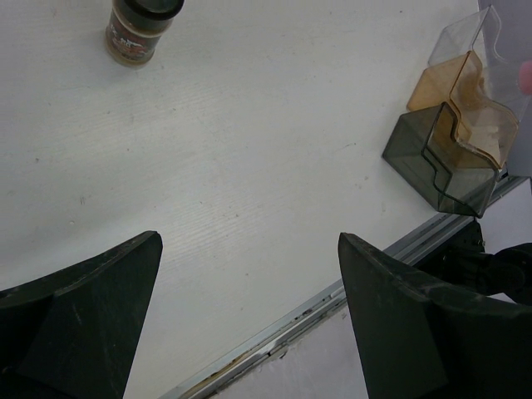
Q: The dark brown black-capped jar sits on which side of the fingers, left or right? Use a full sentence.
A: In the photo, the dark brown black-capped jar is found to the left of the gripper.
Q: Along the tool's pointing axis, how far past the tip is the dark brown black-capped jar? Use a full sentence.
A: The fingertips would draw level with the dark brown black-capped jar after a forward move of 5.5 inches.
